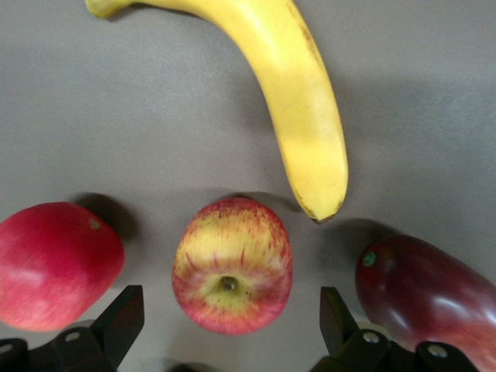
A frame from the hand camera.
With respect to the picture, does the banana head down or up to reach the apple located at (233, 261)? Down
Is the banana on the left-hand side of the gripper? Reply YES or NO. NO
